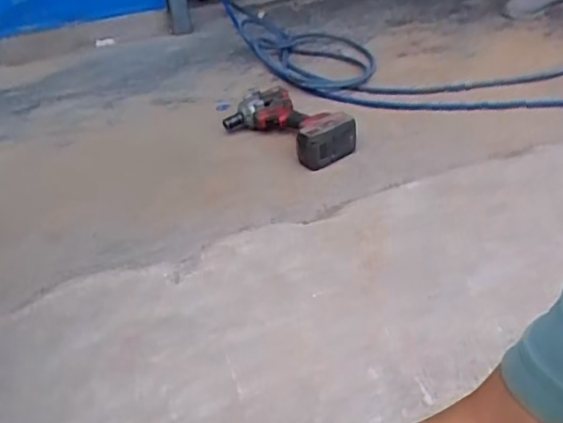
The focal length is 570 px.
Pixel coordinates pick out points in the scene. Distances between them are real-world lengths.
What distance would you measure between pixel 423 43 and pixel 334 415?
1065 mm

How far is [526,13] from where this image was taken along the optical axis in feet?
5.26

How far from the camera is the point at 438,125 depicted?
119.7 centimetres

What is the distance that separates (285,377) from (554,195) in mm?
588

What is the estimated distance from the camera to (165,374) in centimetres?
78.0

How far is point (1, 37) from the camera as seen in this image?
1492mm

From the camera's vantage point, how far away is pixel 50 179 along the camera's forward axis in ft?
3.62

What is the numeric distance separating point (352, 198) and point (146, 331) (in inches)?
16.94

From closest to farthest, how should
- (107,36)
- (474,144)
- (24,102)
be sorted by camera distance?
1. (474,144)
2. (24,102)
3. (107,36)

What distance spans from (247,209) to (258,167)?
154mm

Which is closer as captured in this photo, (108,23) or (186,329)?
(186,329)

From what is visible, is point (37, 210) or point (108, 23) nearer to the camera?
point (37, 210)

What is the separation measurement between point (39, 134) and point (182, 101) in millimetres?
323

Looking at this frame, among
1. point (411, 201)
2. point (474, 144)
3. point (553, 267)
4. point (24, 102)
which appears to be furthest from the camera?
point (24, 102)

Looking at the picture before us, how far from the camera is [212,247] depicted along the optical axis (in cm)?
93.9

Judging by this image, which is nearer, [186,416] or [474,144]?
[186,416]

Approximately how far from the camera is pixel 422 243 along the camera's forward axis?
946 millimetres

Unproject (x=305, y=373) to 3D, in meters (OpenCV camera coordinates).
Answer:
(0.034, 0.224, 0.789)

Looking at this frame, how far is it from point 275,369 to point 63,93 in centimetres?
94.6

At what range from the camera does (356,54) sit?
4.715 ft

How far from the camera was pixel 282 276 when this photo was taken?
89.5 cm

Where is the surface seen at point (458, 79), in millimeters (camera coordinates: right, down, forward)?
(413, -307, 1328)

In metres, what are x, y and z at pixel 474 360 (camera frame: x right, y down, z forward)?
(0.270, 0.209, 0.801)
